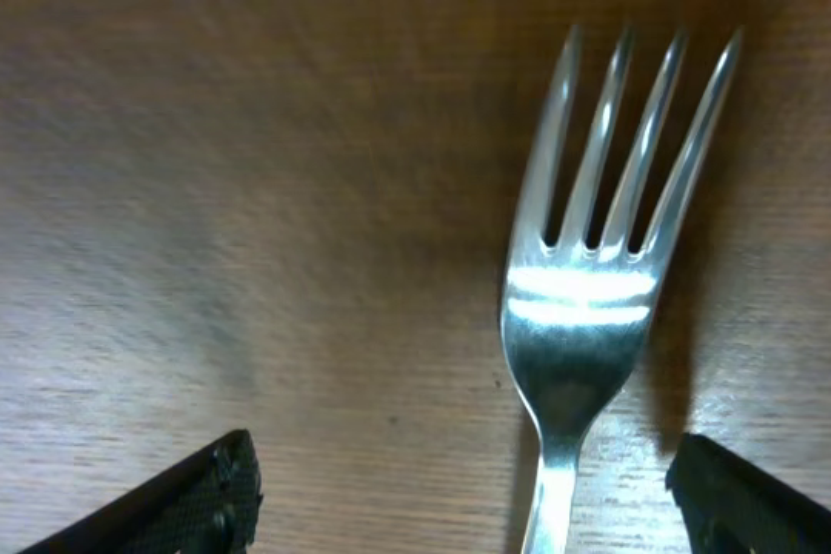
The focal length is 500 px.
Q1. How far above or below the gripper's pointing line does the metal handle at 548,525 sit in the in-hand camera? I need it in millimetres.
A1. 21 millimeters down in the tool frame.

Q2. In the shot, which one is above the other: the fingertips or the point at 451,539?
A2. In the shot, the fingertips are above the point at 451,539.

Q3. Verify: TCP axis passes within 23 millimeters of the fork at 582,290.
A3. No.

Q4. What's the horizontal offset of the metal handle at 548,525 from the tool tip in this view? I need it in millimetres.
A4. From here, 18 millimeters to the right.

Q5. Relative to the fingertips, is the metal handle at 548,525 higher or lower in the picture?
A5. The metal handle at 548,525 is lower in the picture.

